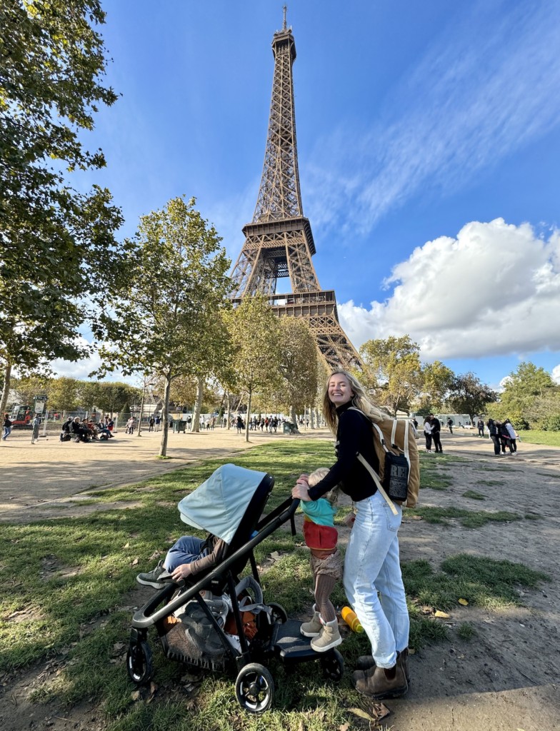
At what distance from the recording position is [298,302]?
46.5 meters

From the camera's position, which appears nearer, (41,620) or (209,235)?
(41,620)

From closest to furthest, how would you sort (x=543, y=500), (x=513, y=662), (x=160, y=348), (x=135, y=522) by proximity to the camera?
(x=513, y=662)
(x=135, y=522)
(x=543, y=500)
(x=160, y=348)

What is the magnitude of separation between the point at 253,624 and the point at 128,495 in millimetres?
5280

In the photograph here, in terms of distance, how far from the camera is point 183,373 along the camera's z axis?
12672 mm

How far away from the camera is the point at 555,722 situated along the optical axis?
1891mm

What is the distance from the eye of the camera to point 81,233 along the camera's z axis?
28.2ft

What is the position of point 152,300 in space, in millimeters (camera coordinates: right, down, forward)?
(-4359, -2235, 11758)

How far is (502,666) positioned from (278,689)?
60.8 inches

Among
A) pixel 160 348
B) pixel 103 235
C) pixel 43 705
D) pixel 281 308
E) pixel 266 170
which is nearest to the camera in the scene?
pixel 43 705

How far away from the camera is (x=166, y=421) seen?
39.5 ft

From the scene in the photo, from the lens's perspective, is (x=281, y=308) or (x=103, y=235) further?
(x=281, y=308)

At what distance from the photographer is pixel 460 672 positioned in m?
2.27

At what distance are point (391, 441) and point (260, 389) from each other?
21.5 metres

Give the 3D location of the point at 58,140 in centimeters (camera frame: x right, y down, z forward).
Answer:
(-481, -490, 748)

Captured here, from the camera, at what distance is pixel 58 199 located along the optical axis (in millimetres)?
7230

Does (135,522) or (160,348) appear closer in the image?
(135,522)

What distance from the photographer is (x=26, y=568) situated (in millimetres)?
3604

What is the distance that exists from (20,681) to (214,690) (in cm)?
125

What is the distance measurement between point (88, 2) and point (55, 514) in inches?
401

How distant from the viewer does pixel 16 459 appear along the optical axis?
11969mm

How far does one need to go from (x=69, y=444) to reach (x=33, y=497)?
504 inches

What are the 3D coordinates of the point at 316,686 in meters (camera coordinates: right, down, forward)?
(0.22, 1.95, 2.09)
